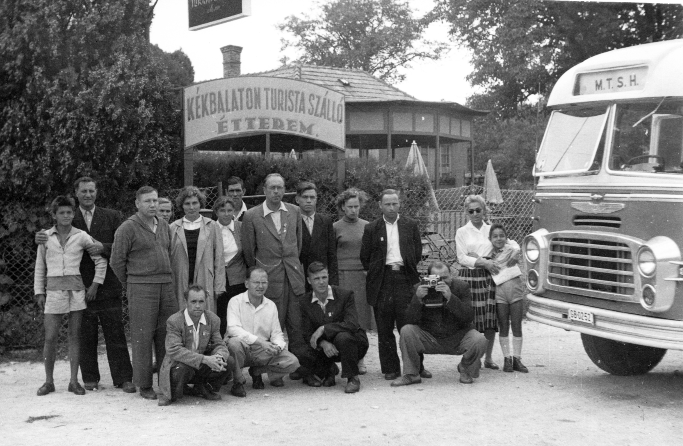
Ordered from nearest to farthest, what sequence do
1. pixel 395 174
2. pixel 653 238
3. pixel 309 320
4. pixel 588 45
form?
pixel 653 238, pixel 309 320, pixel 395 174, pixel 588 45

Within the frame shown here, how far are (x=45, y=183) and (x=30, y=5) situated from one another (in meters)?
1.90

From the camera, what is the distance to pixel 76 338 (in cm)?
657

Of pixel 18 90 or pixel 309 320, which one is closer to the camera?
pixel 309 320

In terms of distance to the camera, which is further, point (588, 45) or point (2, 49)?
point (588, 45)

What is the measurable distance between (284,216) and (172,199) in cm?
221

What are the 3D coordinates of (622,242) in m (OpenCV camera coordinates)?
(2.24, 0.16, 5.96)

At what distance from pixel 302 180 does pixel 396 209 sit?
8.86ft

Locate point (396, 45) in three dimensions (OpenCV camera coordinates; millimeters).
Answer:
(2998, -9717, 40844)

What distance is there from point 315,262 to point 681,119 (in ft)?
11.1

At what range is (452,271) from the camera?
10.9 m

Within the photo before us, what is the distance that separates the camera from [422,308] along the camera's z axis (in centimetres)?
687

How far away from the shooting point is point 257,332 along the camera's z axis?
6.69m

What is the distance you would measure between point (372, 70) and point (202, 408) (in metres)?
37.9

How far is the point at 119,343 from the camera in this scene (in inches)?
263

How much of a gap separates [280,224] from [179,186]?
2475mm

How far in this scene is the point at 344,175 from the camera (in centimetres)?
966

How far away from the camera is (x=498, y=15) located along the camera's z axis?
24.3 meters

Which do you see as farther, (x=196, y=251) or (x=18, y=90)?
(x=18, y=90)

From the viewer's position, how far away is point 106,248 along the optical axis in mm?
6660

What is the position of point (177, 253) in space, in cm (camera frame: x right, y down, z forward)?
(-148, 27, 678)

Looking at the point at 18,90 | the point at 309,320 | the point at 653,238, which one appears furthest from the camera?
the point at 18,90

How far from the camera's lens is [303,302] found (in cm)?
692
